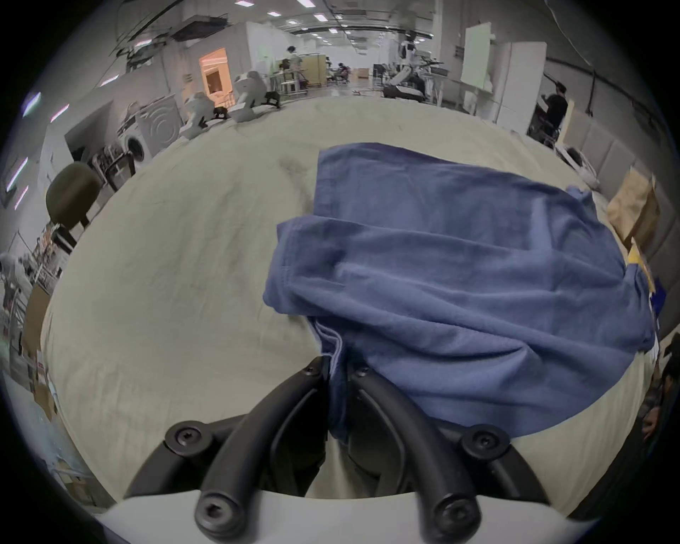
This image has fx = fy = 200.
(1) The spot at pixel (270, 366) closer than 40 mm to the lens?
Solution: no
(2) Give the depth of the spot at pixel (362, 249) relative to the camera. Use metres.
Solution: 0.122 m
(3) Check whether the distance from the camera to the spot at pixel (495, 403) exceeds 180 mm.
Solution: no
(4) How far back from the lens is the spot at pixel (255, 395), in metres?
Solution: 0.086 m
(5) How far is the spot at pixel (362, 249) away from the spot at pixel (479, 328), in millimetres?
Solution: 87 mm
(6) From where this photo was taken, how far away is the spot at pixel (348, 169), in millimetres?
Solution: 188 mm
